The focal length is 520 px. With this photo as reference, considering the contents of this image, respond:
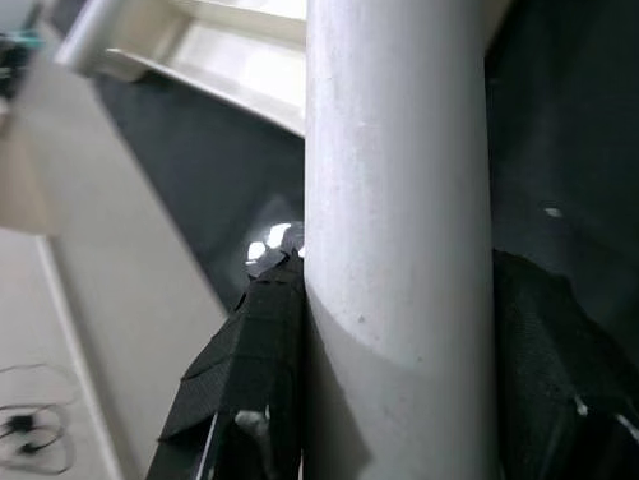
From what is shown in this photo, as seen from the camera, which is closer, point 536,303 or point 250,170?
point 536,303

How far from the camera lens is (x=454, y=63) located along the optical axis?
0.275ft

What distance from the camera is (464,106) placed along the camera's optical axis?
0.084m

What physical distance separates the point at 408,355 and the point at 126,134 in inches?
15.80

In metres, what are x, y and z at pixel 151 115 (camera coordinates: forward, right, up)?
(0.398, -0.126, 0.094)

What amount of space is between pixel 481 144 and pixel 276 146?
0.207 metres

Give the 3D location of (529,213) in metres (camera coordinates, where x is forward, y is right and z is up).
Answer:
(0.177, 0.074, 0.009)

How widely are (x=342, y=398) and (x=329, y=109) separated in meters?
0.046

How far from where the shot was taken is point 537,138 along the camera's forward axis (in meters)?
0.180

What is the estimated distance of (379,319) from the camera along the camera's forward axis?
0.075m

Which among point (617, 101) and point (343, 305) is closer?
point (343, 305)

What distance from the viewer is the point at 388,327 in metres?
0.074

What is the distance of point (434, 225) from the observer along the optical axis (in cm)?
7.7

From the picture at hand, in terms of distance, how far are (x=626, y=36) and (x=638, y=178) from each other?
0.051 metres

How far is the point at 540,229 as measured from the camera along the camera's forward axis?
173 mm

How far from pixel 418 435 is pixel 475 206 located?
1.40 inches

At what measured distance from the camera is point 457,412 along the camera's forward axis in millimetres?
73

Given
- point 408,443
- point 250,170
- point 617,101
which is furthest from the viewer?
point 250,170

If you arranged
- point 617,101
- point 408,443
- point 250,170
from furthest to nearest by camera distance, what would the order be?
point 250,170
point 617,101
point 408,443

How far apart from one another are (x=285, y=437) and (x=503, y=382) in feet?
0.112

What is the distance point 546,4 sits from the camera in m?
0.188

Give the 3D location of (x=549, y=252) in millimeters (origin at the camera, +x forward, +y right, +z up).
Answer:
(170, 77, -4)

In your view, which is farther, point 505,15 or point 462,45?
point 505,15
